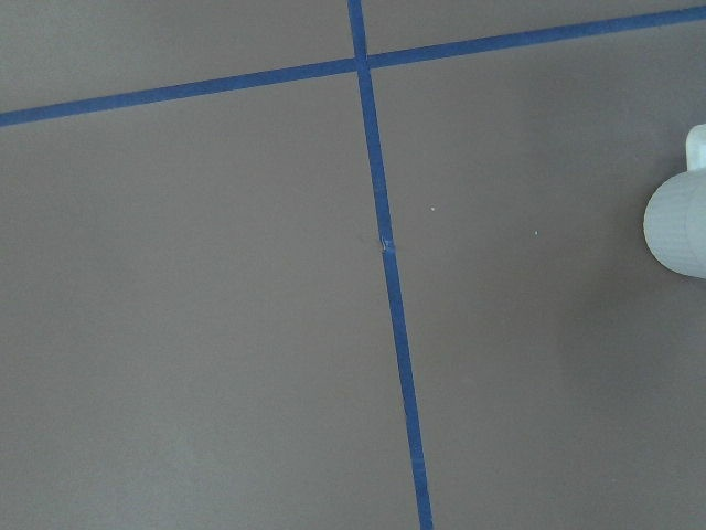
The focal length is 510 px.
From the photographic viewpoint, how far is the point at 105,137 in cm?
38.5

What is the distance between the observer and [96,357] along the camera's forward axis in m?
0.394

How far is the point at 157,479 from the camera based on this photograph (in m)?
0.399

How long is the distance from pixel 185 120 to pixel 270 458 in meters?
0.264

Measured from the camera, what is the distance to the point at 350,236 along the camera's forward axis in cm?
38.6

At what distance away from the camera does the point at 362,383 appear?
39.2cm

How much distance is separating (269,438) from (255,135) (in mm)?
231

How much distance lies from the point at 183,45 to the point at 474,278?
0.277 metres

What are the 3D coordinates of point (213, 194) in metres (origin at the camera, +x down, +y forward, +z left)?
(-0.055, 0.386, 0.105)

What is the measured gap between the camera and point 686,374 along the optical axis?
0.387 meters

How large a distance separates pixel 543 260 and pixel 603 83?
0.447 ft

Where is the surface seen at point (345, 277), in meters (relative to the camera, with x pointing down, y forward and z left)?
(0.007, 0.387, 0.006)

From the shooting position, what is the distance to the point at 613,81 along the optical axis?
0.375 metres

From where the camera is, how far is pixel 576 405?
0.390 m

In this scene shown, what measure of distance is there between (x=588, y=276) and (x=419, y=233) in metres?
0.130

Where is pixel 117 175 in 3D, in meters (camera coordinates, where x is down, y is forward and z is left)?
(-0.070, 0.386, 0.178)

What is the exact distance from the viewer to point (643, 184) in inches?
14.95

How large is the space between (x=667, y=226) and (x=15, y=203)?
475 millimetres
